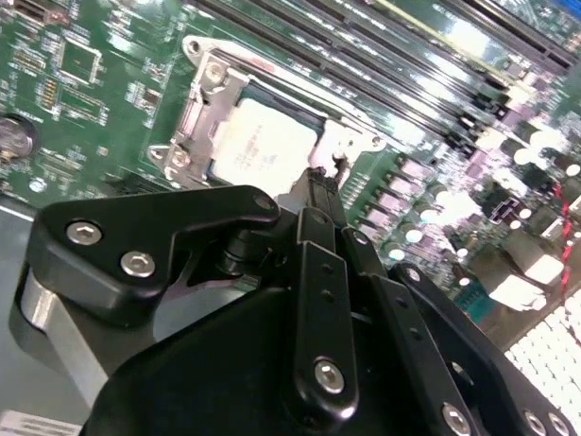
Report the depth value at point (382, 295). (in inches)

~3.8 in

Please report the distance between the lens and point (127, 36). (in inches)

~6.3 in

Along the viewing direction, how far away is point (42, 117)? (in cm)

~18.0 cm

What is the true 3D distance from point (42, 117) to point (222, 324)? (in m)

~0.166 m

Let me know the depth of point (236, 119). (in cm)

~17.1 cm

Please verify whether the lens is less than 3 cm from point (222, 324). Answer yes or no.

no

